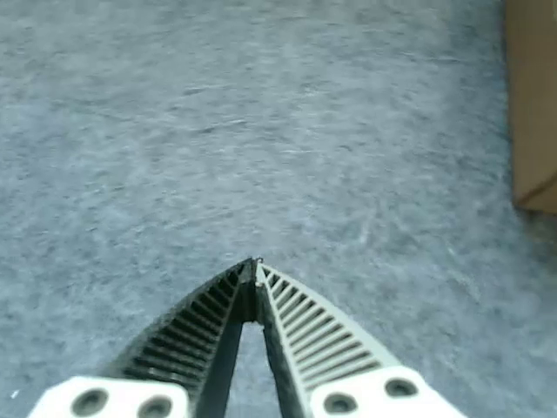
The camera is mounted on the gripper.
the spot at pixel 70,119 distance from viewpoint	205 millimetres.
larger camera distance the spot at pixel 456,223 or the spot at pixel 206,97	The spot at pixel 206,97.
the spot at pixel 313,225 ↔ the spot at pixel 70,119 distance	138 millimetres.
